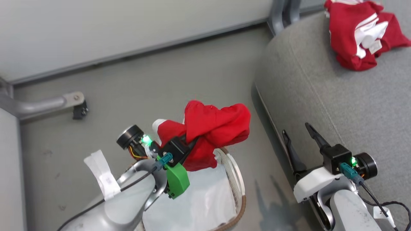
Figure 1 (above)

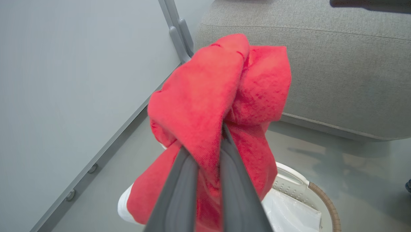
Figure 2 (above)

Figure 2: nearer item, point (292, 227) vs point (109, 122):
point (292, 227)
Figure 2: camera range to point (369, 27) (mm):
249
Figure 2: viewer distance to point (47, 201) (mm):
435
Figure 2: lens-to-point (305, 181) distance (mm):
296
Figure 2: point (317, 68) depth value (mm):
303
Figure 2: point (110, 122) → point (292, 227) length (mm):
579
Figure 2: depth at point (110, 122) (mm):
537
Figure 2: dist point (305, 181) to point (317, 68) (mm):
215
